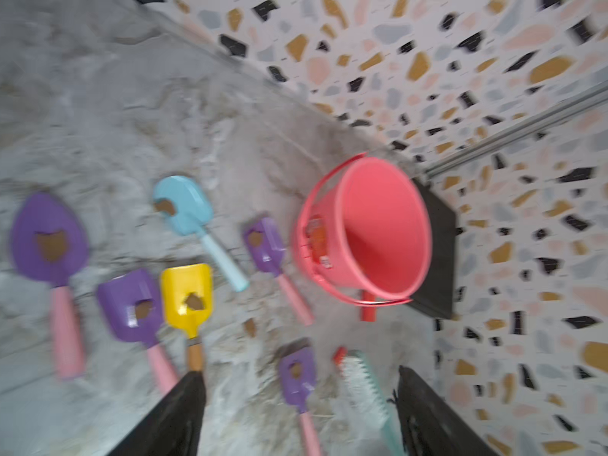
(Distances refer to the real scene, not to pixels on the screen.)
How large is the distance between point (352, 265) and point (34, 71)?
494 mm

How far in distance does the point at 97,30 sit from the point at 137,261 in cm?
34.0

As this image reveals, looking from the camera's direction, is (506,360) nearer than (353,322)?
No

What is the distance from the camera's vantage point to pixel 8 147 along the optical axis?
0.32 m

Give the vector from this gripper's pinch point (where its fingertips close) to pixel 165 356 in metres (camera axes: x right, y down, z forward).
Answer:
(-0.193, 0.115, 0.256)

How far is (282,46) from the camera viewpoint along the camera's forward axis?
52.2cm

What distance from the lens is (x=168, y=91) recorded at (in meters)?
0.44

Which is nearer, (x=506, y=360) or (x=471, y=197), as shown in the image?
(x=506, y=360)

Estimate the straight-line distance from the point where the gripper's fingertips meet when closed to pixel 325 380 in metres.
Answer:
0.45

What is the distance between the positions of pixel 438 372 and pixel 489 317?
7.93 inches

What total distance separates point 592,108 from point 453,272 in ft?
1.43

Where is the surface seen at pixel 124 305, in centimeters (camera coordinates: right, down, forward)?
(-24.2, 9.8, 33.8)

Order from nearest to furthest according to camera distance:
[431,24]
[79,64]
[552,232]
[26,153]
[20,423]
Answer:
[20,423] → [26,153] → [79,64] → [431,24] → [552,232]

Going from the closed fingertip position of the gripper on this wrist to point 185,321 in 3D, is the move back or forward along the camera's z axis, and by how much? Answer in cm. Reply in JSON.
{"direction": "forward", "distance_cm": 28.3}

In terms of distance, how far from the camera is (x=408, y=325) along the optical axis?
0.64m

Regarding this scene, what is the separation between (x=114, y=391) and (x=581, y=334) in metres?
0.82

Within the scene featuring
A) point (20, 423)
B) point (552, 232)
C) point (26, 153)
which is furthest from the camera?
point (552, 232)

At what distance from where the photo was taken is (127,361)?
33.6 cm

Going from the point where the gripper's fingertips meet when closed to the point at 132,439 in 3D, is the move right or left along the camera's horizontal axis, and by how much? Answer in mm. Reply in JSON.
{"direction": "left", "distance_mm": 43}

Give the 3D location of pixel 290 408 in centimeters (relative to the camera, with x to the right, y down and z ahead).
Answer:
(-2.3, 29.7, 43.8)

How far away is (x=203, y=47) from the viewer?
499mm

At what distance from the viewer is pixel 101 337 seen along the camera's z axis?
0.33 metres

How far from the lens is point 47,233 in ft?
1.03

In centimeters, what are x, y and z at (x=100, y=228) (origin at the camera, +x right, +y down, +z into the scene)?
(-28.1, 0.1, 35.1)

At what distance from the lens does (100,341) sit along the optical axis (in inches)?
12.81

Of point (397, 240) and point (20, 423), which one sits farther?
point (397, 240)

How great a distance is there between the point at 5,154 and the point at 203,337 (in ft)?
1.10
